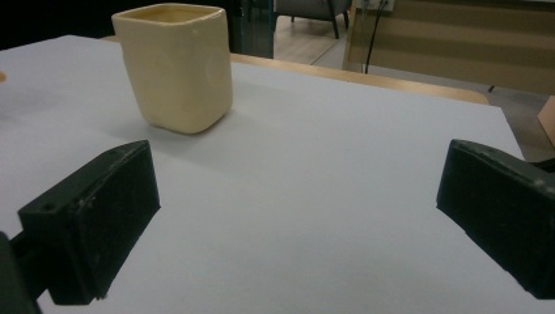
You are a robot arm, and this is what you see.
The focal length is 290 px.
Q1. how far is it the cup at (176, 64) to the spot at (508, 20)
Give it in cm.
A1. Looks like 152.7 centimetres.

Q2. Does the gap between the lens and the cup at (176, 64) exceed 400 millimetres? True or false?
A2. false

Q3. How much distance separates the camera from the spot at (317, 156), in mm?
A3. 274 millimetres, roughly.

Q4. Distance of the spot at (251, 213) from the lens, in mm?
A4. Estimated at 215 millimetres.

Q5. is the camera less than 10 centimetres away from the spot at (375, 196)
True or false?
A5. false

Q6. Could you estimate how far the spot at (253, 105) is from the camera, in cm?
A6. Maybe 36.2 centimetres.

